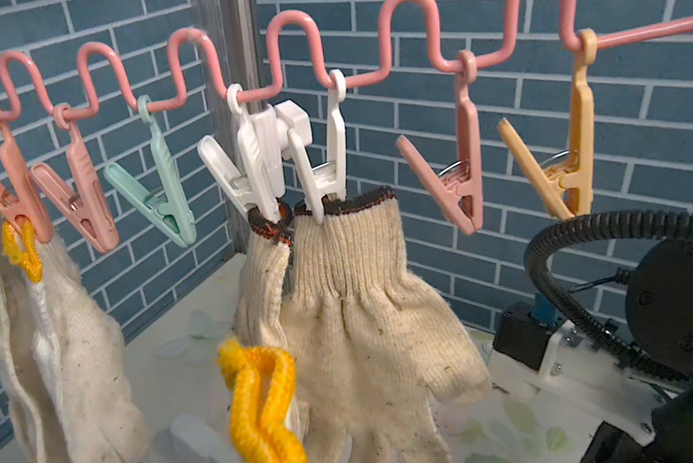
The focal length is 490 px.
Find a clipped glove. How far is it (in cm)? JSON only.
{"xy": [385, 353], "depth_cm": 26.5}
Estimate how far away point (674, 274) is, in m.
0.212
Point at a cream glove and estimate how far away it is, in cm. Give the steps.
Pixel: (79, 343)
Edges: (46, 383), (123, 356)
Span in the image = √((123 − 46)² + (383 − 356)²) = 82 px
Physical span ≈ 5.2 cm
Depth = focal length × physical span ÷ span in the image = 490 × 5.2 ÷ 82 = 31.1 cm
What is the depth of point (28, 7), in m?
0.587
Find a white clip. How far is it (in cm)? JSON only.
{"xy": [315, 184], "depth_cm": 24.8}
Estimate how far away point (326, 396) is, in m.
0.293
